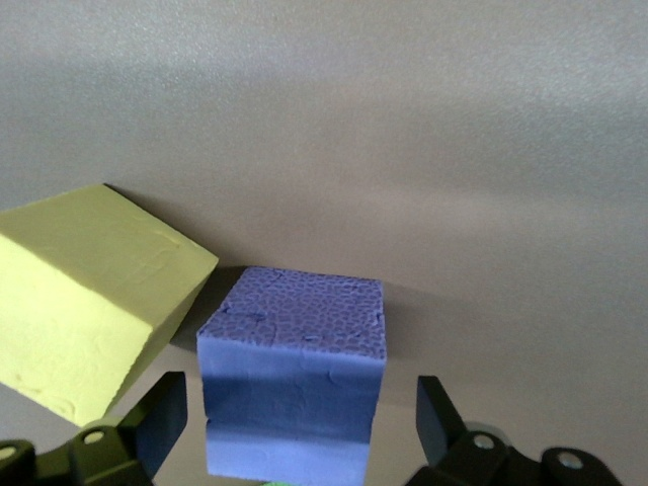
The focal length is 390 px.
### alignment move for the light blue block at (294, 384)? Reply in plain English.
The move is 0 millimetres to the left and 21 millimetres up.

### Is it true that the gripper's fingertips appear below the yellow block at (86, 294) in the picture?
Yes.

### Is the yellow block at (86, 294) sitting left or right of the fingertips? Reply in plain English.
The yellow block at (86, 294)? left.

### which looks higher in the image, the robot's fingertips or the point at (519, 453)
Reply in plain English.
In the image, the robot's fingertips appear higher than the point at (519, 453).

